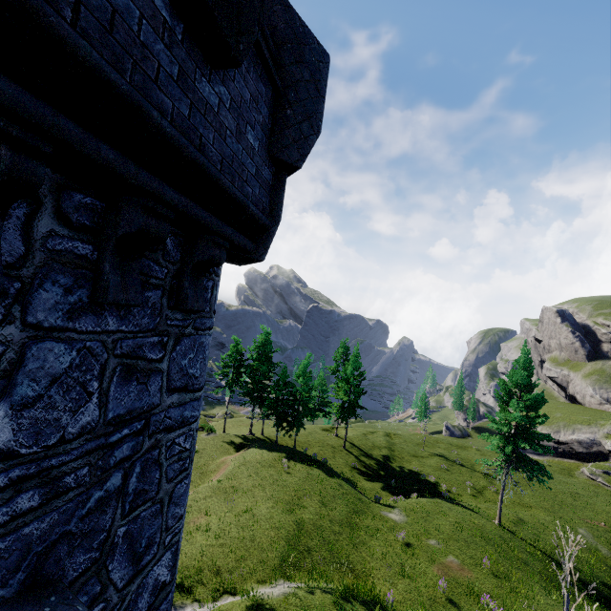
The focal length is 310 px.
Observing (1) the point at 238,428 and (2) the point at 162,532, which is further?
(1) the point at 238,428

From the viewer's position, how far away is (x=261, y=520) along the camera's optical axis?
19734 millimetres

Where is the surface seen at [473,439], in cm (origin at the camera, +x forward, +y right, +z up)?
(7350, 4031, -3227)

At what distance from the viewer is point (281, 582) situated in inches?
603

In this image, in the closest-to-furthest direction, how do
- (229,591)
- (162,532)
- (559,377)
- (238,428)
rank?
(162,532) → (229,591) → (238,428) → (559,377)

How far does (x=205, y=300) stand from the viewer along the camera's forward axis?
3914 mm

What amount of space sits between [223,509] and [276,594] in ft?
30.7

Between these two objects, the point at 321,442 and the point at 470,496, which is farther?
the point at 321,442

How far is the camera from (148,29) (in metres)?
1.97

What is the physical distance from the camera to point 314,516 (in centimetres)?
2111

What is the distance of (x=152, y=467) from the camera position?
3.31 meters

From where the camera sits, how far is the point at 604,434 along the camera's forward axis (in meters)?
43.7

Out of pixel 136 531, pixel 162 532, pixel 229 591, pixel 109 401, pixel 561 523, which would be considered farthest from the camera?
pixel 561 523

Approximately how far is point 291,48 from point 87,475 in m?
5.37

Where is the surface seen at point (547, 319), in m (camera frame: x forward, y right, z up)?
(71.19, 56.39, -3.23)

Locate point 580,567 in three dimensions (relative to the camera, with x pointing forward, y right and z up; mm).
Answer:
(23000, 20736, -19730)

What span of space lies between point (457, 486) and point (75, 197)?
41.7 m

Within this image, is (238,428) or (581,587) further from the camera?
(238,428)

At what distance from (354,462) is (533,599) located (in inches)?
793

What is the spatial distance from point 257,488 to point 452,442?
116ft

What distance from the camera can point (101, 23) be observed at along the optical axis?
5.49ft

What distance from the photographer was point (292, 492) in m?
23.6

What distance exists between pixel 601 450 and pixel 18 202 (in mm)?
63464
